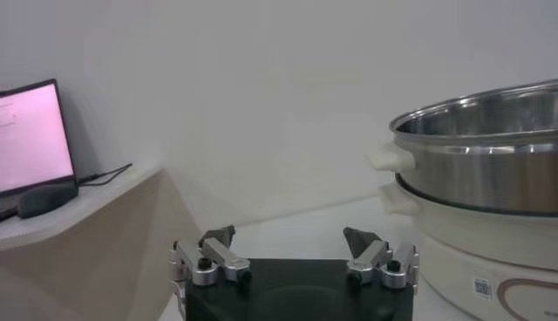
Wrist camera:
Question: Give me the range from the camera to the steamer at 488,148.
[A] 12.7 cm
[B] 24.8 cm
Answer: B

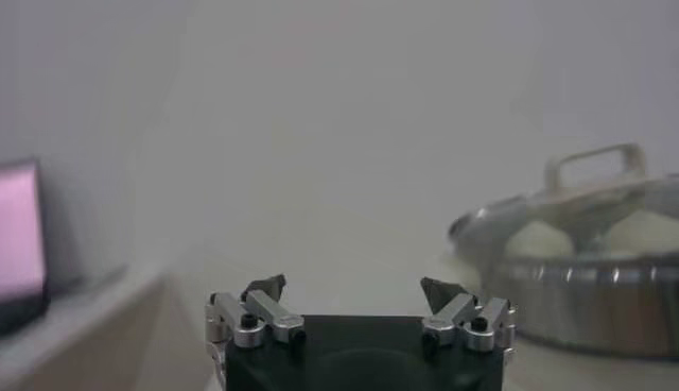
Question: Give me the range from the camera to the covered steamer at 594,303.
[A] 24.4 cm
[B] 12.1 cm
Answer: A

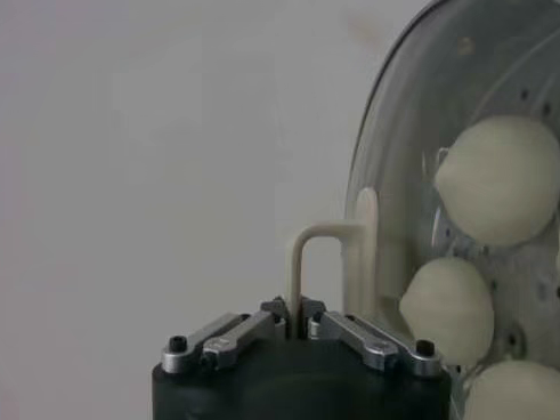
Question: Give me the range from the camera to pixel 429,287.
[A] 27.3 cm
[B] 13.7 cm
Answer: A

